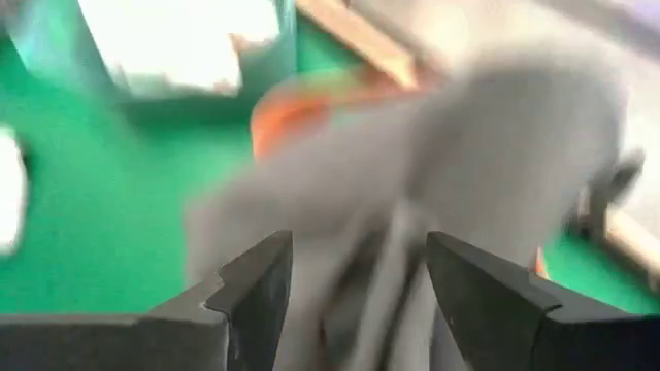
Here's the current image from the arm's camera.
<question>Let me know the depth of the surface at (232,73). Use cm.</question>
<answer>Estimated at 33.2 centimeters.</answer>
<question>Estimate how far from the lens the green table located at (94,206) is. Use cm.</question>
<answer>The green table located at (94,206) sits about 39.6 centimeters away.</answer>
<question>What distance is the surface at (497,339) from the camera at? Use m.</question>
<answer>I'd say 0.073 meters.</answer>
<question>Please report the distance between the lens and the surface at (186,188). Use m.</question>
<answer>Depth: 0.392 meters.</answer>
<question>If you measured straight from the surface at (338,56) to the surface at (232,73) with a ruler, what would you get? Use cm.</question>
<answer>Approximately 16.0 centimeters.</answer>
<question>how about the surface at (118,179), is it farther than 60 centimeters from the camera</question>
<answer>no</answer>
